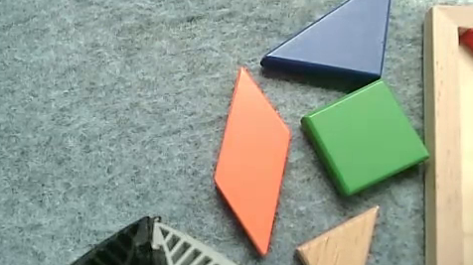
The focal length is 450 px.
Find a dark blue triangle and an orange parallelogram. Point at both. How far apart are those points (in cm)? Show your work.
Dark blue triangle: at (341, 31), depth ≈ 18.1 cm
Orange parallelogram: at (253, 160), depth ≈ 17.3 cm
Gap in the image plane ≈ 6.3 cm
Depth gap = 18.1 - 17.3 = 0.8 cm
Total distance = √(gap in the image plane² + depth gap²) = √(6.3² + 0.8²) = 6.4 cm
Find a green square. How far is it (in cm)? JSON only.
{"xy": [365, 135], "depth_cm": 17.2}
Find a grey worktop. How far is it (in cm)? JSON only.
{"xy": [9, 75], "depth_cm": 19.9}
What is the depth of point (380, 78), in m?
0.18
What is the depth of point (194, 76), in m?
0.19
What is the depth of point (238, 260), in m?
0.18
